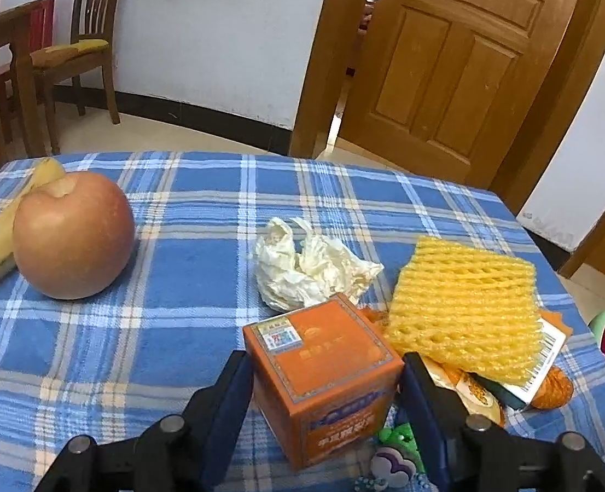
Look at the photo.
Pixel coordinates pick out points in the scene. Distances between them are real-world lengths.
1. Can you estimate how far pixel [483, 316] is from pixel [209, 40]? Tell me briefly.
About 147.8 cm.
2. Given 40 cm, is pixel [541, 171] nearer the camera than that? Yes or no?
No.
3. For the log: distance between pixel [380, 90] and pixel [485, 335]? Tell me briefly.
About 153.3 cm, straight-line.
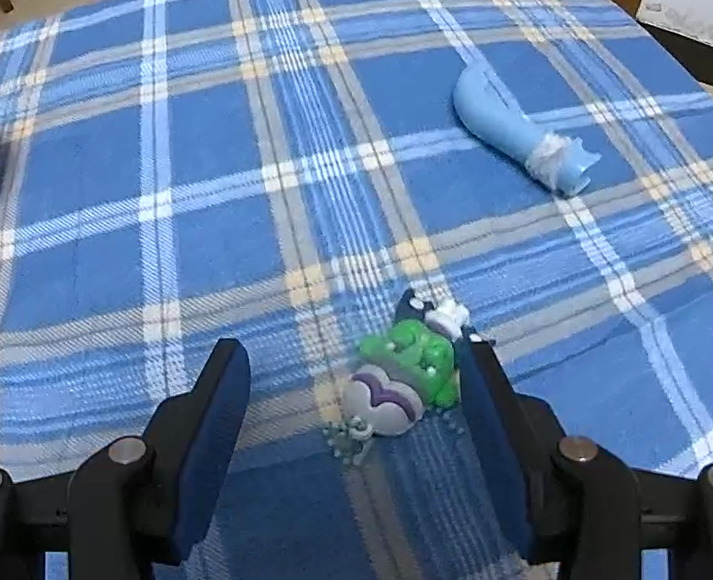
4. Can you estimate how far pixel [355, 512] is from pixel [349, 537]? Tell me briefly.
About 0.7 cm.
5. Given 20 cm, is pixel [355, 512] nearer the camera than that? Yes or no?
Yes.
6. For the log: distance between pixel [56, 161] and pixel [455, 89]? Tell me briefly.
About 16.8 cm, straight-line.
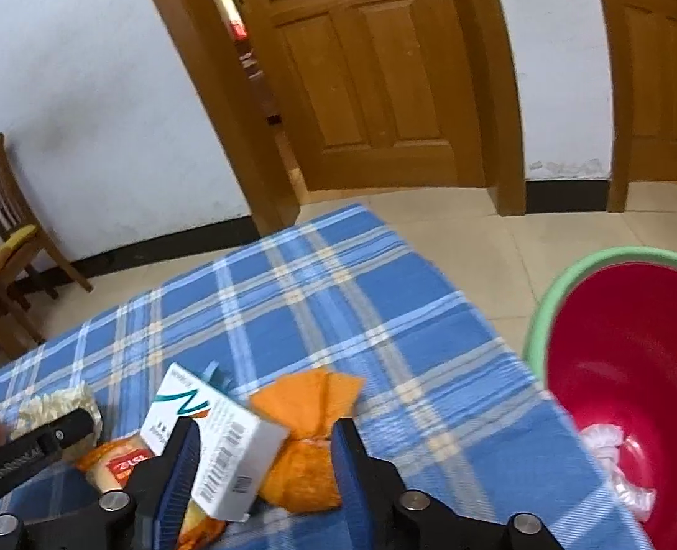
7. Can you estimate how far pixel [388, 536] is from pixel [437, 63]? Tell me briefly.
About 139.8 cm.
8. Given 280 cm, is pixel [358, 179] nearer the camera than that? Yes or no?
Yes.
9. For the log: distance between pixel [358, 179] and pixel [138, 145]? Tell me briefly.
About 87.9 cm, straight-line.
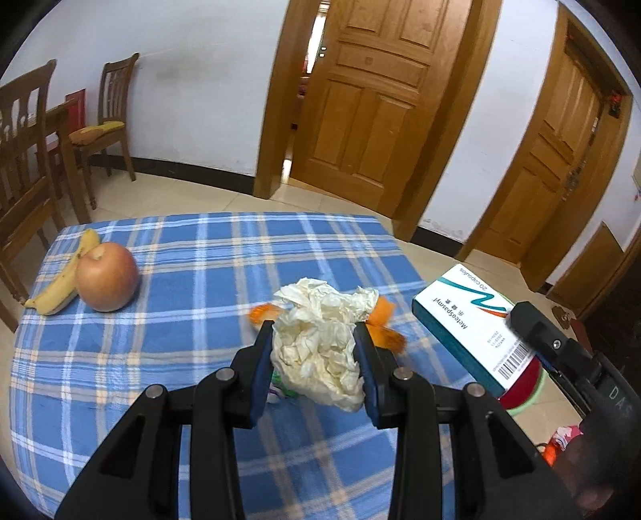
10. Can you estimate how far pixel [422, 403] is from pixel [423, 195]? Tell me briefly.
About 133.3 cm.
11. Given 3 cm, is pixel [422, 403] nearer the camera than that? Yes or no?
No.
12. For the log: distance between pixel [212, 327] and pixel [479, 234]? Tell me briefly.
About 154.5 cm, straight-line.
